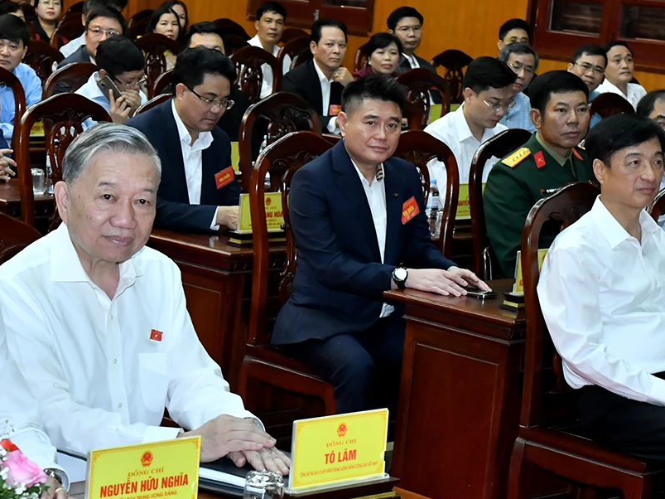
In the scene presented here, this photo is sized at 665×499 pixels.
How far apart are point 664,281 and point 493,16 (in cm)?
573

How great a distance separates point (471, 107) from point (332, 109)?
1717 mm

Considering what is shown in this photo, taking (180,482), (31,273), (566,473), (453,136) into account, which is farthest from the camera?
(453,136)

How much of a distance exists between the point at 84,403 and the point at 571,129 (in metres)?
2.33

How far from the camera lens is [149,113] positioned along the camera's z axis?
15.1 ft

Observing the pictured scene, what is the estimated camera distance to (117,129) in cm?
246

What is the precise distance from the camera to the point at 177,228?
440cm

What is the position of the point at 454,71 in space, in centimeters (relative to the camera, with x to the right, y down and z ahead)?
(68, -100, 869)

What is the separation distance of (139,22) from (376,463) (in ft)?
26.3

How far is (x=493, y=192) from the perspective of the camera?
14.2 feet

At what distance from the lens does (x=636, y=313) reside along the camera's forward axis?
11.7ft

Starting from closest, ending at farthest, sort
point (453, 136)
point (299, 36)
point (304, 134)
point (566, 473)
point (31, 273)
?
1. point (31, 273)
2. point (566, 473)
3. point (304, 134)
4. point (453, 136)
5. point (299, 36)

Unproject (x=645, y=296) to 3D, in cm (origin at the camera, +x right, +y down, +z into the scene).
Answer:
(72, 11, 358)

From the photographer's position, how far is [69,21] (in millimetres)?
9275

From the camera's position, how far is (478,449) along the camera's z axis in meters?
3.65

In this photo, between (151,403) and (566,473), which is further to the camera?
(566,473)

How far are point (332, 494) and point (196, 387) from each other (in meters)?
0.62

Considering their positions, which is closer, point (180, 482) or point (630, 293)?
point (180, 482)

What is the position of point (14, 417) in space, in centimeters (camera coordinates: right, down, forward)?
(-48, 25, 224)

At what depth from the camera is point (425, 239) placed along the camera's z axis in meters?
4.01

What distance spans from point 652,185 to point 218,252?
3.97 feet

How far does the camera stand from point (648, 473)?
11.2 ft

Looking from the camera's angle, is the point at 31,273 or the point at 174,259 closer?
the point at 31,273
